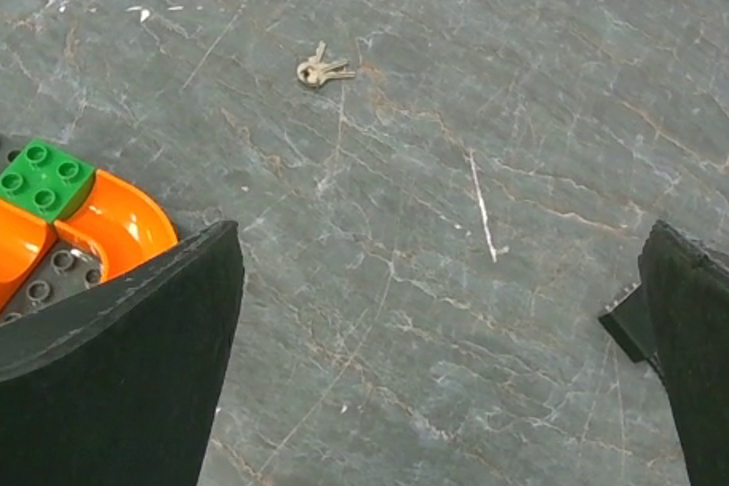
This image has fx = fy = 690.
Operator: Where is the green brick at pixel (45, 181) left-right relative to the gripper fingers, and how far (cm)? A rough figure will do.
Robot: Left by 18 cm.
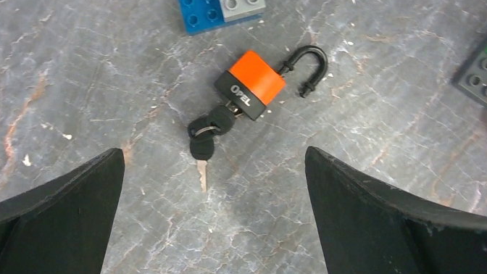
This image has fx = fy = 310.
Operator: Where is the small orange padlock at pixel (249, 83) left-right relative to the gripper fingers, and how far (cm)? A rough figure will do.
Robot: Right by 3 cm.
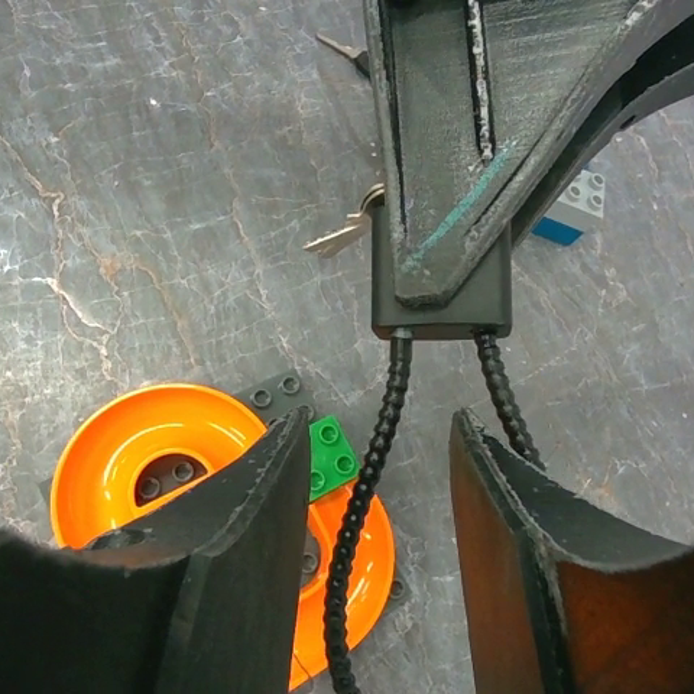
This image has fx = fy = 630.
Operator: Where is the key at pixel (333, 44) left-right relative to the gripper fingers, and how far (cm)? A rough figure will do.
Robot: Left by 3 cm.
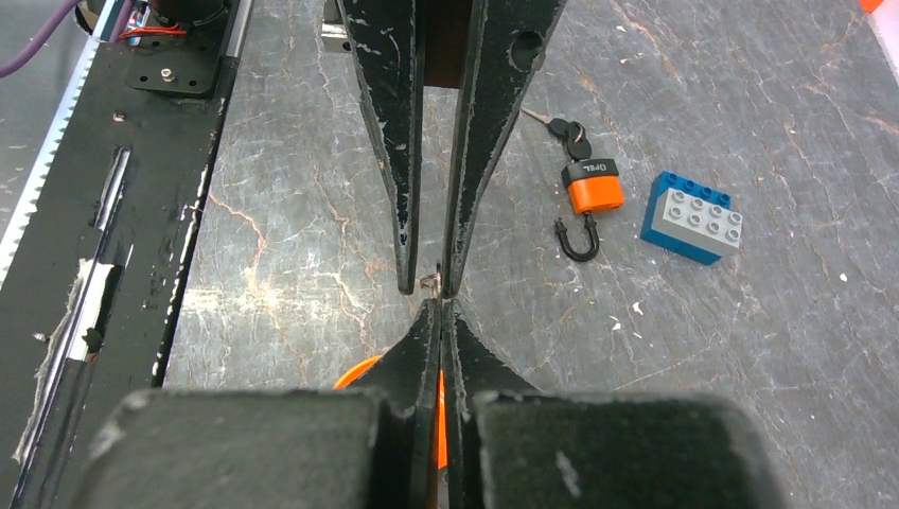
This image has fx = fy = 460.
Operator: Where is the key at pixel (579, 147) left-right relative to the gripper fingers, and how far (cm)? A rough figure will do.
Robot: Right by 12 cm.
